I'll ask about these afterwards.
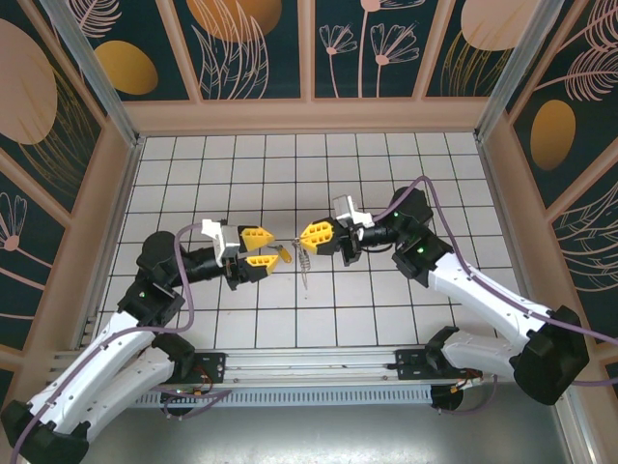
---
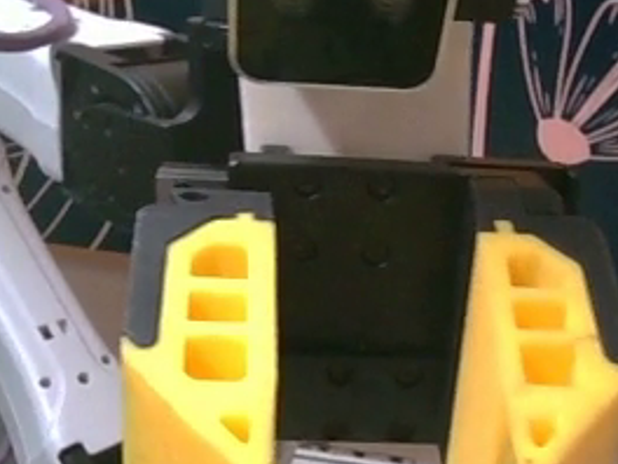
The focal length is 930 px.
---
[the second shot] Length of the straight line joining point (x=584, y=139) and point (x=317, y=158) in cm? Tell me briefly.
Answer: The distance from point (x=584, y=139) to point (x=317, y=158) is 51.1 centimeters.
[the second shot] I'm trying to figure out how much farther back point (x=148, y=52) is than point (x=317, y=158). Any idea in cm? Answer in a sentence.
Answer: The difference in camera distance, point (x=148, y=52) minus point (x=317, y=158), is 16.4 centimeters.
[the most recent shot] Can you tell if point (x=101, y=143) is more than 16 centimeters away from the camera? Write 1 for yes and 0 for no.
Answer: 1
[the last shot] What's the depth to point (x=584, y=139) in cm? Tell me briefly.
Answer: The camera's distance to point (x=584, y=139) comes out to 66.8 centimeters.
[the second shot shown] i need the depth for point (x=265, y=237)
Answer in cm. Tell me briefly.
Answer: The z-distance from the camera to point (x=265, y=237) is 17.7 centimeters.
